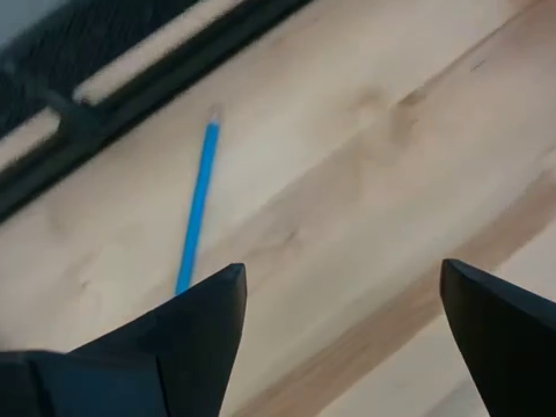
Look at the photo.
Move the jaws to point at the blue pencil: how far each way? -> Approximately 0.074 metres to the left and 0.025 metres up.
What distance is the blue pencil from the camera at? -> About 0.256 metres from the camera.
